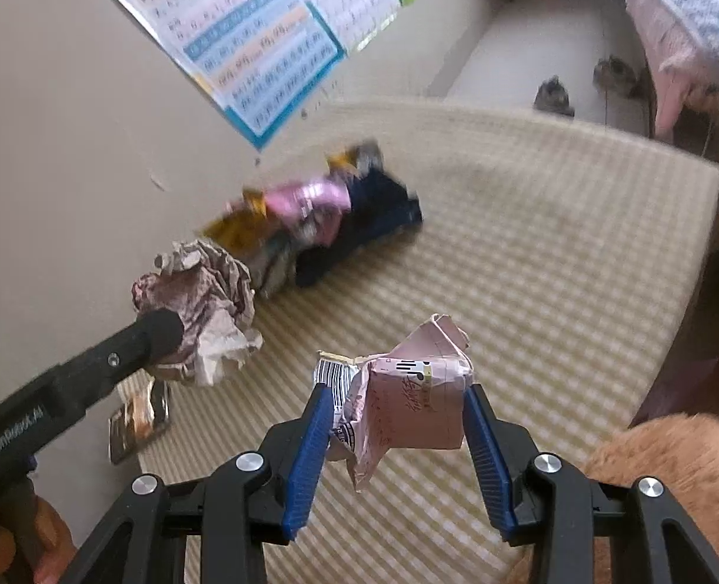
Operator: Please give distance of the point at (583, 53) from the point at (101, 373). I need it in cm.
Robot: 157.7 cm
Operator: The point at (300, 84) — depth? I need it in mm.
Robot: 758 mm
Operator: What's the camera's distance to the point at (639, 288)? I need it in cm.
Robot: 16.8 cm
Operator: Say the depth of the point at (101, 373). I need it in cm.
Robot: 11.3 cm
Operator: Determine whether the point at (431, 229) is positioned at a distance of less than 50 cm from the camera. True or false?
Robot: True
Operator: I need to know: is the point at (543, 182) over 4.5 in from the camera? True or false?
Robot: True
